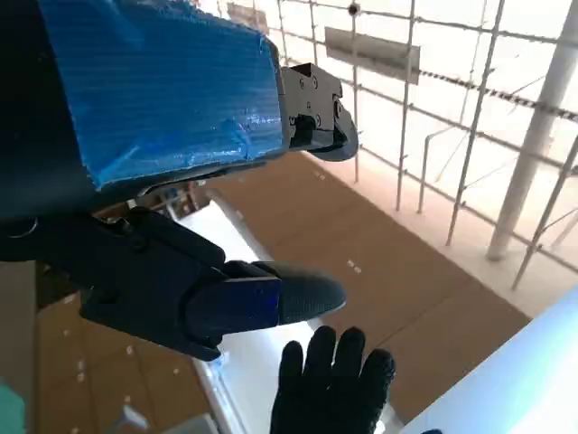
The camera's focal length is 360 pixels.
Input: What is the true 3D distance from point (445, 76) to point (119, 388)?
Output: ~295 cm
Input: Depth of point (16, 335) minus depth of point (452, 416)?
Output: ~103 cm
Input: Are the camera and point (119, 388) separated by more than 300 cm? Write 1 for yes and 0 for no.
Output: 0
Input: How far from the camera would you say point (493, 127) is?
Output: ~247 cm
Input: Is point (261, 14) or is point (445, 76) the farther one from the camera?
Output: point (261, 14)
